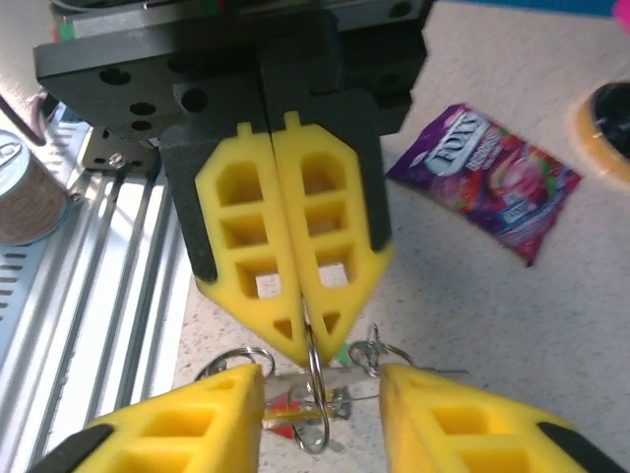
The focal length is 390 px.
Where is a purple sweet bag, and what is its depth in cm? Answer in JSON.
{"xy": [473, 167], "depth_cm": 38.0}
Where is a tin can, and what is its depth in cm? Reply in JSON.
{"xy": [33, 199], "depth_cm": 30.3}
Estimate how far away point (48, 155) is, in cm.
37.4
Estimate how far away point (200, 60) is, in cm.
9.2
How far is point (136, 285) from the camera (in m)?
0.328
